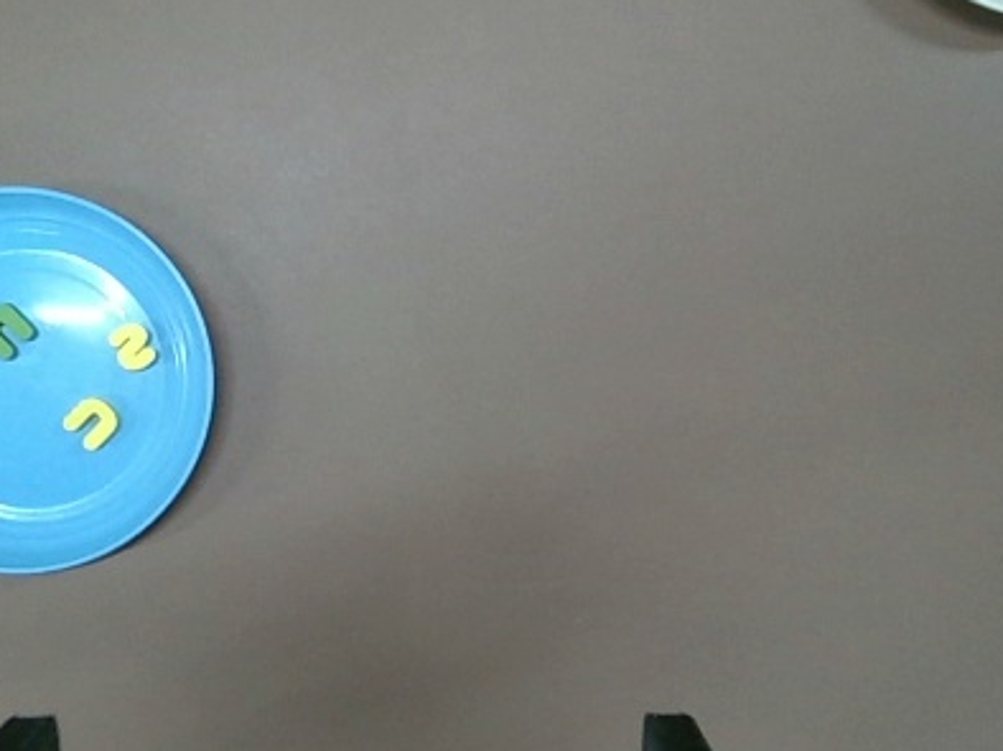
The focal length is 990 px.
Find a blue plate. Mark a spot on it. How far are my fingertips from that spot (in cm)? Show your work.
Where the fingertips would meet: at (356, 735), depth: about 16.4 cm
Blue plate: at (16, 357), depth: about 51.5 cm
Ahead = object depth - fingertip depth = 51.5 - 16.4 = 35.1 cm
Right of the fingertips: about -20.0 cm
Down from the fingertips: about -6.5 cm
Total distance = sqrt(ahead^2 + right^2 + down^2) = sqrt(35.1^2 + (-20.0)^2 + (-6.5)^2) = 40.9 cm
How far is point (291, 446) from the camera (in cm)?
53.6
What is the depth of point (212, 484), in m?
0.534
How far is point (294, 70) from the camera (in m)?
0.527
